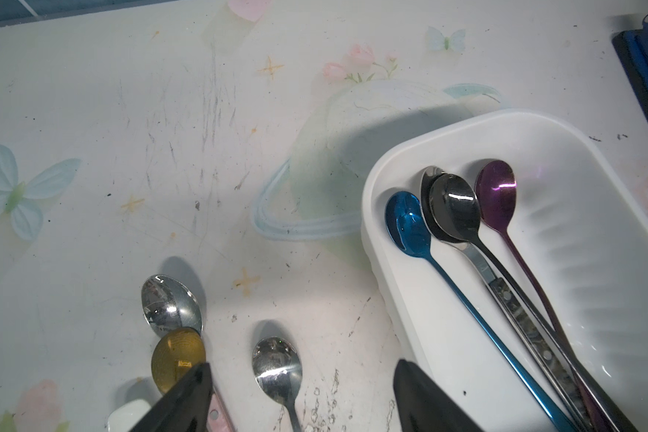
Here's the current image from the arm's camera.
Suppose the left side of the image were blacked out. Would the black spoon seen at <454, 207> be hidden?
Answer: no
If the gripper pushed the purple spoon seen at <497, 192> sideways away from itself, which way would the purple spoon seen at <497, 192> slide, left or right, from the camera's view?
Answer: right
